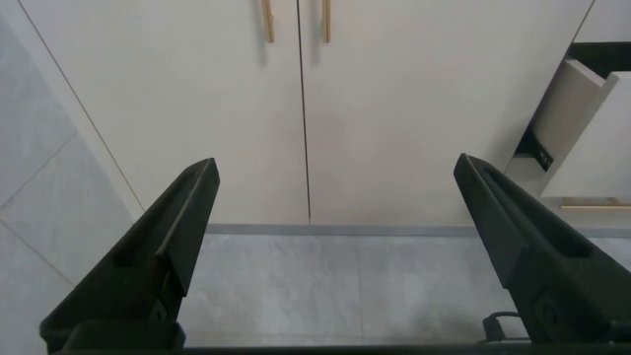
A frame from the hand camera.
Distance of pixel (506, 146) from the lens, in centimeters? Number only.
59.5
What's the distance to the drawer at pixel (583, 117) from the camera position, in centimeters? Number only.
45.6
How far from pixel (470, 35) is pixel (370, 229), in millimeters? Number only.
512
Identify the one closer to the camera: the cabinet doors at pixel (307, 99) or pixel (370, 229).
cabinet doors at pixel (307, 99)
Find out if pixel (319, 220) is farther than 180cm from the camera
nope
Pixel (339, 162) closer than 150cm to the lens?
yep
